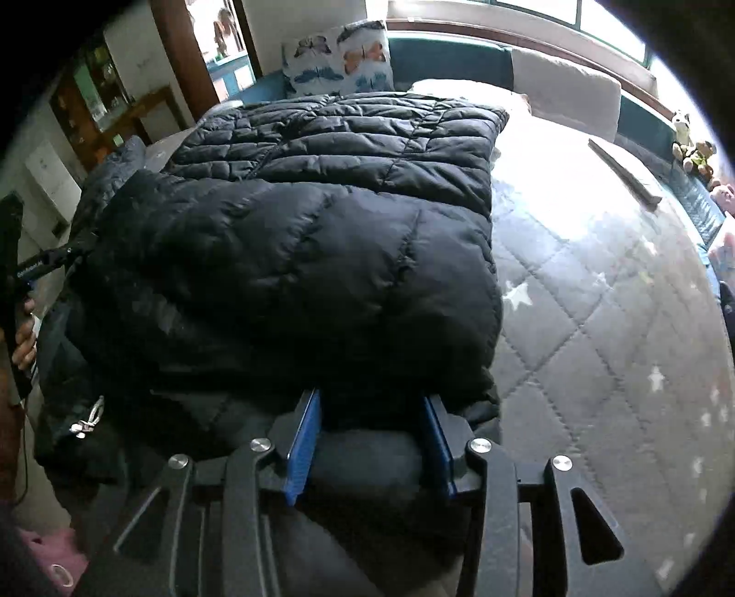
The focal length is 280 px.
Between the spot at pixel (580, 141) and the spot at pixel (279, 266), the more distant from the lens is the spot at pixel (580, 141).
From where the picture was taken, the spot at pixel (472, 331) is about 0.101 meters away.
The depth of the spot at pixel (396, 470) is 0.095 meters.
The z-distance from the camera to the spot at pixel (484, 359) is 0.104 meters.
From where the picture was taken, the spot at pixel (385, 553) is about 0.092 meters away.
